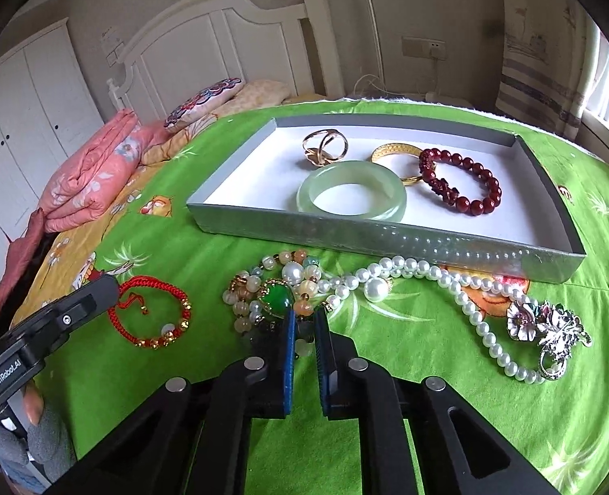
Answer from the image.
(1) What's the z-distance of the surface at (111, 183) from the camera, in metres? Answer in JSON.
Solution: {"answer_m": 0.739}
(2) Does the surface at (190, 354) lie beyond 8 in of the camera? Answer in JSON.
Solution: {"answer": false}
